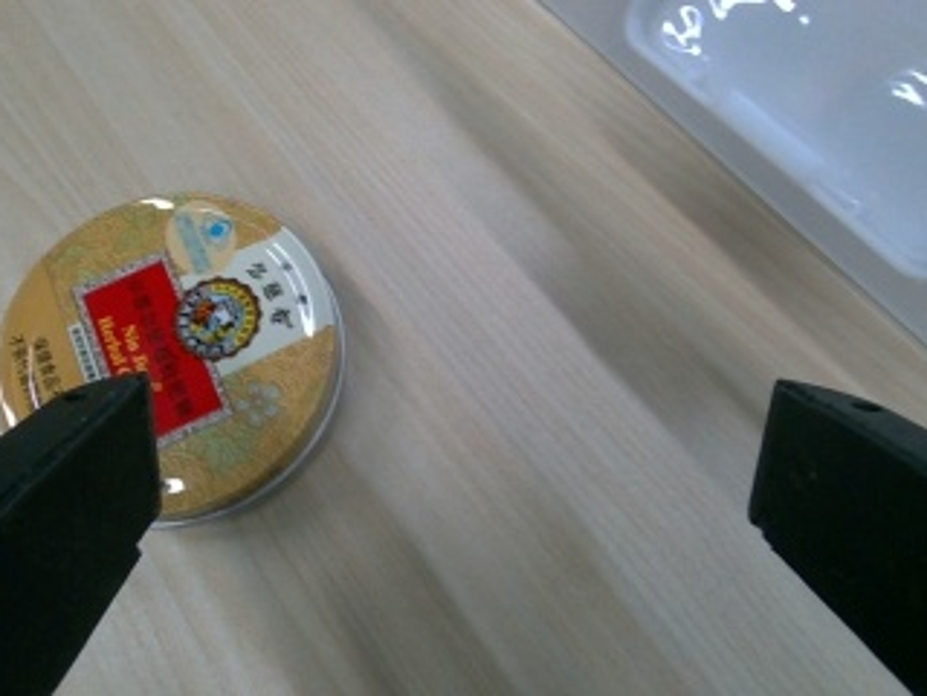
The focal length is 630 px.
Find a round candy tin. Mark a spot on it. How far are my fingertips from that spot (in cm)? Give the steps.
Where the fingertips would meet: at (439, 384), depth: about 11.2 cm
Round candy tin: at (181, 294), depth: about 12.8 cm
Forward = object depth - fingertip depth = 12.8 - 11.2 = 1.6 cm
Right of the fingertips: about -5.1 cm
Down from the fingertips: about -1.7 cm
Total distance = sqrt(forward^2 + right^2 + down^2) = sqrt(1.6^2 + (-5.1)^2 + (-1.7)^2) = 5.6 cm
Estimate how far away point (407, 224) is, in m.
0.16
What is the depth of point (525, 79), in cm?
17.6
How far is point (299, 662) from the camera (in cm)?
12.6
